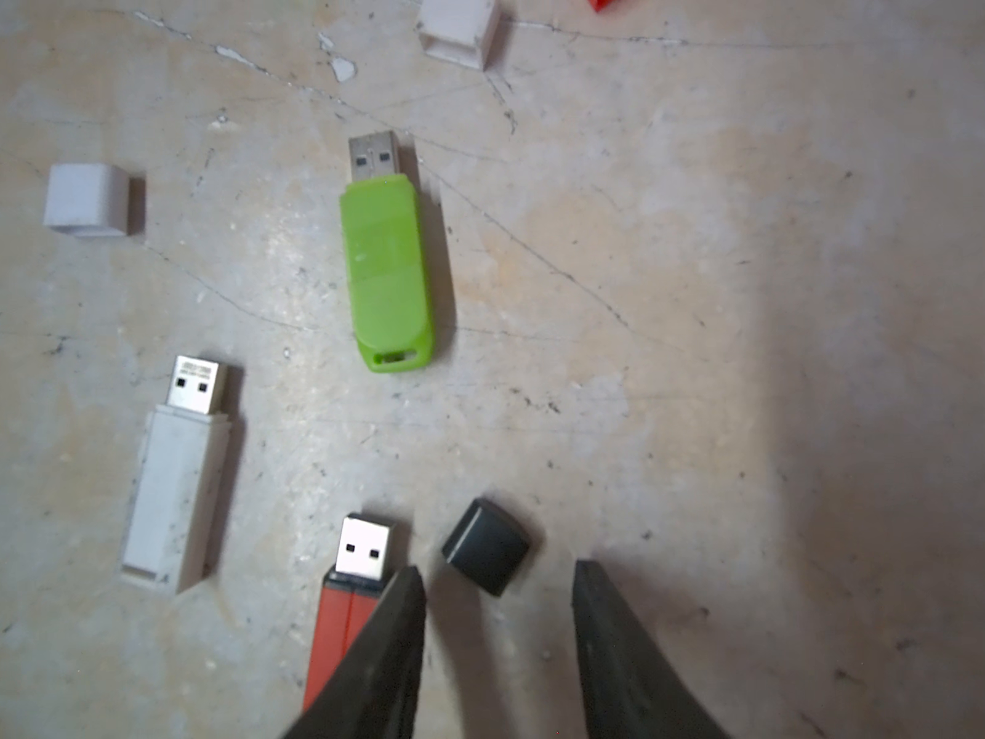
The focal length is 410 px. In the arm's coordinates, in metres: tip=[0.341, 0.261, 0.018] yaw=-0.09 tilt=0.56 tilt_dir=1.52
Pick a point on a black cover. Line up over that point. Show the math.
Black cover: at (487, 555)
Spot straight below the gripper: (497, 594)
Error right in the picture ~ -0.002 m
Error up in the picture ~ 0.009 m
Picture right, in the arm's axes = (cos(yaw), sin(yaw)) = (cos(-0.09), sin(-0.09)) = (0.996, -0.090)
Picture up, in the arm's axes = (-sin(yaw), cos(yaw)) = (0.090, 0.996)
Move = error right * picture right + error up * picture up = -0.002 * (0.996, -0.090) + 0.009 * (0.090, 0.996) = (-0.001, 0.009) m
Target = tip + move = (0.341, 0.261) + (-0.001, 0.009) = (0.340, 0.270) m
Distance to move = sqrt((-0.001)**2 + 0.009**2) = 0.009 m
Lined up already (within 0.02 m)? 0.009 < 0.02, so yes
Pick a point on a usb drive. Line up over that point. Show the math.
Usb drive: at (343, 614)
Spot straight below the gripper: (497, 594)
Error right in the picture ~ -0.036 m
Error up in the picture ~ -0.004 m
Picture right, in the arm's axes = (cos(yaw), sin(yaw)) = (cos(-0.09), sin(-0.09)) = (0.996, -0.090)
Picture up, in the arm's axes = (-sin(yaw), cos(yaw)) = (0.090, 0.996)
Move = error right * picture right + error up * picture up = -0.036 * (0.996, -0.090) + (-0.004) * (0.090, 0.996) = (-0.036, -0.001) m
Target = tip + move = (0.341, 0.261) + (-0.036, -0.001) = (0.305, 0.260) m
Distance to move = sqrt((-0.036)**2 + (-0.001)**2) = 0.036 m
Lined up already (within 0.02 m)? 0.036 >= 0.02, so no
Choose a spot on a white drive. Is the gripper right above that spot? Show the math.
White drive: at (176, 492)
Spot straight below the gripper: (497, 594)
Error right in the picture ~ -0.079 m
Error up in the picture ~ 0.022 m
Picture right, in the arm's axes = (cos(yaw), sin(yaw)) = (cos(-0.09), sin(-0.09)) = (0.996, -0.090)
Picture up, in the arm's axes = (-sin(yaw), cos(yaw)) = (0.090, 0.996)
Move = error right * picture right + error up * picture up = -0.079 * (0.996, -0.090) + 0.022 * (0.090, 0.996) = (-0.077, 0.029) m
Target = tip + move = (0.341, 0.261) + (-0.077, 0.029) = (0.264, 0.290) m
Distance to move = sqrt((-0.077)**2 + 0.029**2) = 0.082 m
Lined up (within 0.02 m)? 0.082 >= 0.02, so no
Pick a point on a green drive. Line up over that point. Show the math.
Green drive: at (388, 270)
Spot straight below the gripper: (497, 594)
Error right in the picture ~ -0.026 m
Error up in the picture ~ 0.072 m
Picture right, in the arm's axes = (cos(yaw), sin(yaw)) = (cos(-0.09), sin(-0.09)) = (0.996, -0.090)
Picture up, in the arm's axes = (-sin(yaw), cos(yaw)) = (0.090, 0.996)
Move = error right * picture right + error up * picture up = -0.026 * (0.996, -0.090) + 0.072 * (0.090, 0.996) = (-0.019, 0.074) m
Target = tip + move = (0.341, 0.261) + (-0.019, 0.074) = (0.322, 0.335) m
Distance to move = sqrt((-0.019)**2 + 0.074**2) = 0.076 m
Lined up already (within 0.02 m)? 0.076 >= 0.02, so no
